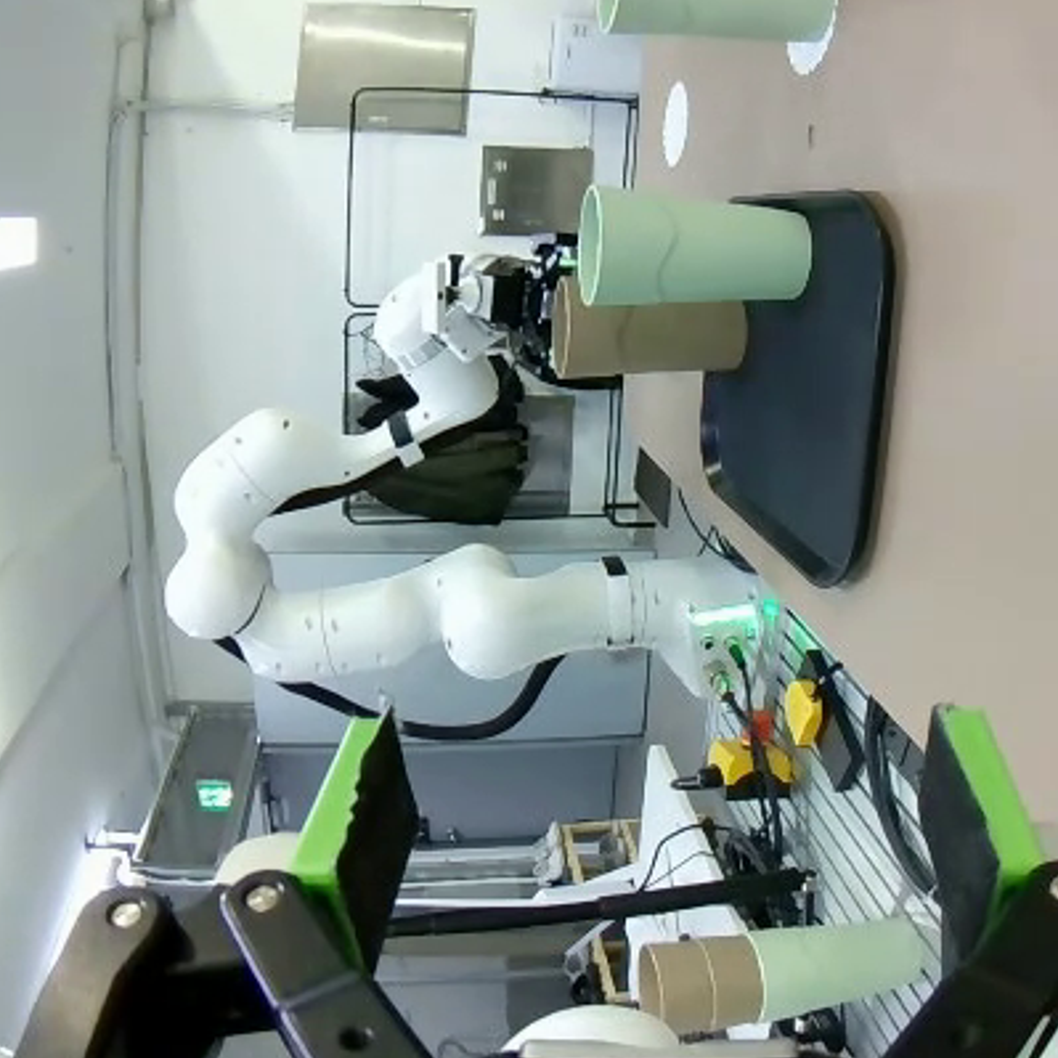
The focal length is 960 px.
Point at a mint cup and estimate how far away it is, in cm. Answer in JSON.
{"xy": [650, 250], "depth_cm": 63.3}
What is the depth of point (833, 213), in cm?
62.5
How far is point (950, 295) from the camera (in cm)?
49.5
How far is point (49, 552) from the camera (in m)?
3.089
